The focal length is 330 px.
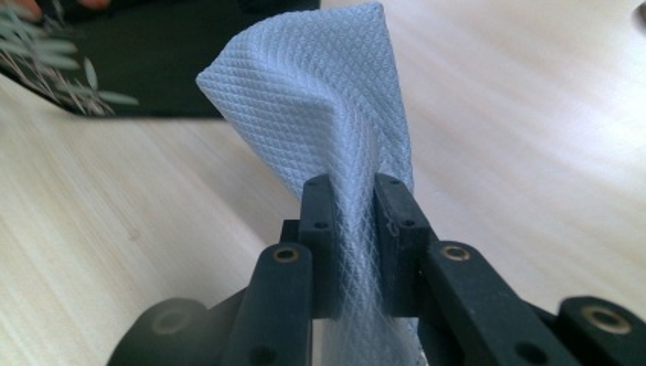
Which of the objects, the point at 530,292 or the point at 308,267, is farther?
the point at 530,292

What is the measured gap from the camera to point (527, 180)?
190 millimetres

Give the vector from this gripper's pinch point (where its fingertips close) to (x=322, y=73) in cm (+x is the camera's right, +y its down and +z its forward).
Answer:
(-0.9, -4.6, 0.7)

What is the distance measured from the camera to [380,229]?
0.089m

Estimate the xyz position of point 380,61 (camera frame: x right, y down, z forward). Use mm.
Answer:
(22, -45, 123)

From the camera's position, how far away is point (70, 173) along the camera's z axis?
187 mm

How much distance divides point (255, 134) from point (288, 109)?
0.017m

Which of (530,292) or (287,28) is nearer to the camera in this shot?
(287,28)

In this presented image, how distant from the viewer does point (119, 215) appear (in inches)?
6.98

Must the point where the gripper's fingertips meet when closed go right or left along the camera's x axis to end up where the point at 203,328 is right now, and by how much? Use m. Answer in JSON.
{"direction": "left", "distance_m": 0.029}

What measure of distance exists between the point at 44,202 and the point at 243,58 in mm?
151

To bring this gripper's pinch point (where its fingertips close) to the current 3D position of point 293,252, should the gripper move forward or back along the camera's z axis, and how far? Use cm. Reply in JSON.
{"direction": "back", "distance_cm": 4.1}

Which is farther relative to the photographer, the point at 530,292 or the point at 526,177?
the point at 526,177

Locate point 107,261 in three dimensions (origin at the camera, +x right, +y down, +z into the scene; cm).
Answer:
(-11.0, 4.0, 16.7)

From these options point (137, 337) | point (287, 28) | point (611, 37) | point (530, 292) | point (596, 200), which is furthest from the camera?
point (611, 37)

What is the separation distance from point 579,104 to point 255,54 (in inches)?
8.50

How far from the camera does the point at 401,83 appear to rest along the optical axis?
0.217 m

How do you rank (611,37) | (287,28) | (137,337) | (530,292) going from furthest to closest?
(611,37)
(530,292)
(287,28)
(137,337)

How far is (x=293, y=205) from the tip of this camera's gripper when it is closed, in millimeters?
74

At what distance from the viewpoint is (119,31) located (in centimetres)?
15.1

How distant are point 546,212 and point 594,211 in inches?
1.11

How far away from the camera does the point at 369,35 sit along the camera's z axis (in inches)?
4.77

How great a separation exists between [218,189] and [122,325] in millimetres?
79

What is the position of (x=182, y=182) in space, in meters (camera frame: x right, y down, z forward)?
(-0.079, 0.000, 0.186)

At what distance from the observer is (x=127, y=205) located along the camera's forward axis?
0.180 m

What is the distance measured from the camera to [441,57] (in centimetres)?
22.8

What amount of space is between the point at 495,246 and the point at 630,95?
0.495ft
